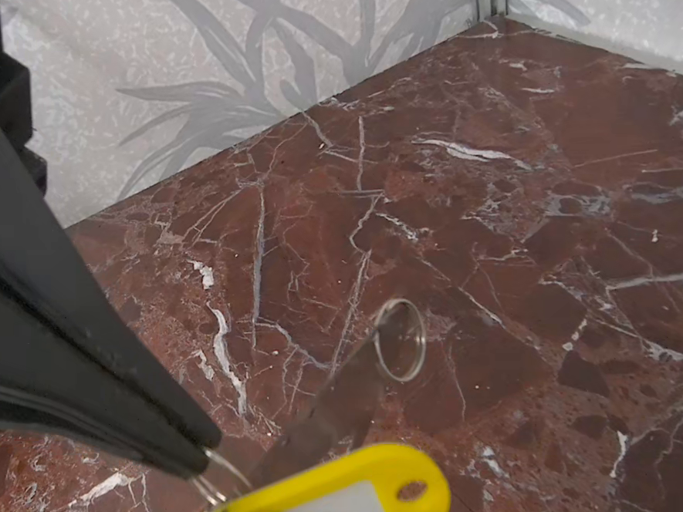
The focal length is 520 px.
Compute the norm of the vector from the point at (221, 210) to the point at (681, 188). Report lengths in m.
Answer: 0.400 m
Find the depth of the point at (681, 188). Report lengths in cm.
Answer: 47.0 cm
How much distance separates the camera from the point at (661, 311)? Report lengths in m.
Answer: 0.395 m
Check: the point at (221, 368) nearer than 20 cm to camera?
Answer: no
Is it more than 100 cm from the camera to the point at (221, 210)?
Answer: no
